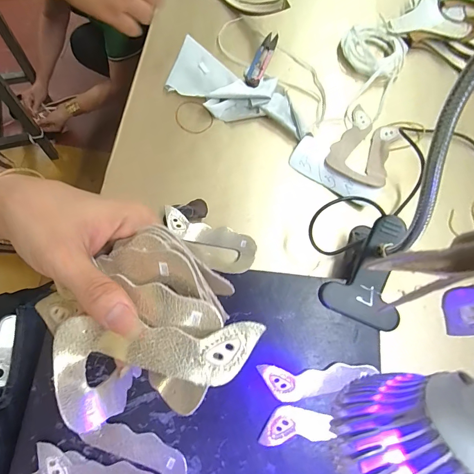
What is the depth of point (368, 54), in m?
0.43
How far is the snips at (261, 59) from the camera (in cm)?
43.5
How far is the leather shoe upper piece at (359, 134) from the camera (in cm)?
39.2
